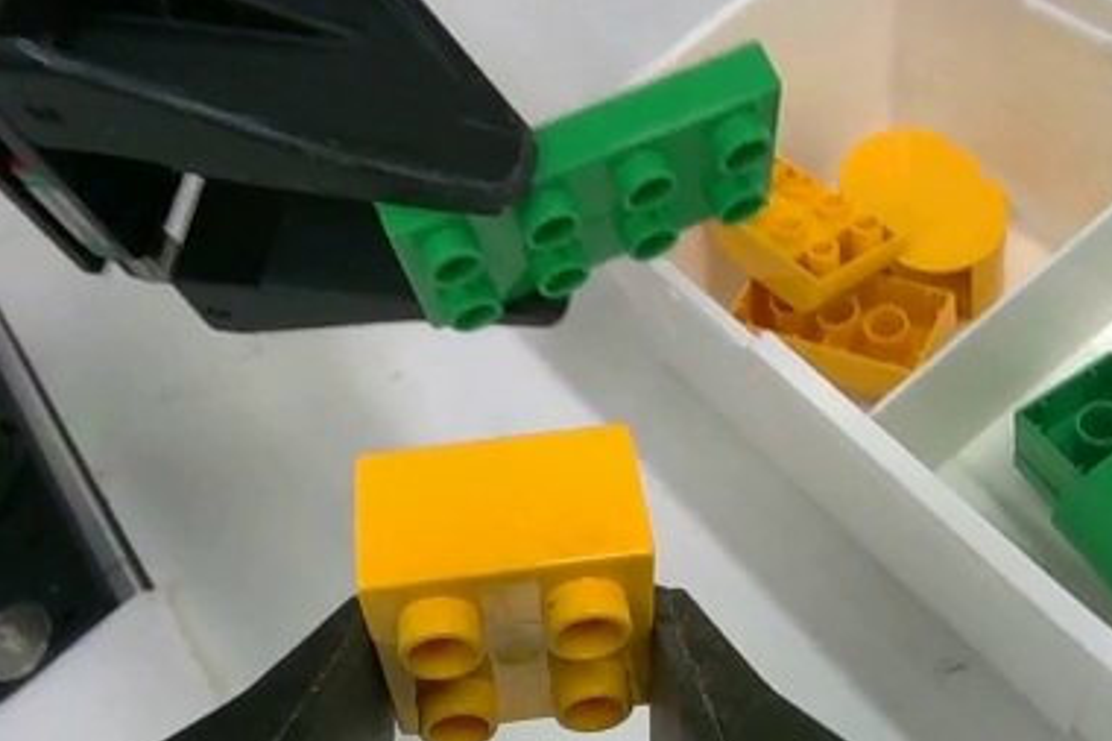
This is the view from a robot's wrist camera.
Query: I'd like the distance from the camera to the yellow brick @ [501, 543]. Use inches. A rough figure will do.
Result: 5
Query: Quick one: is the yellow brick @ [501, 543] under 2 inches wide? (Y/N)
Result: Y
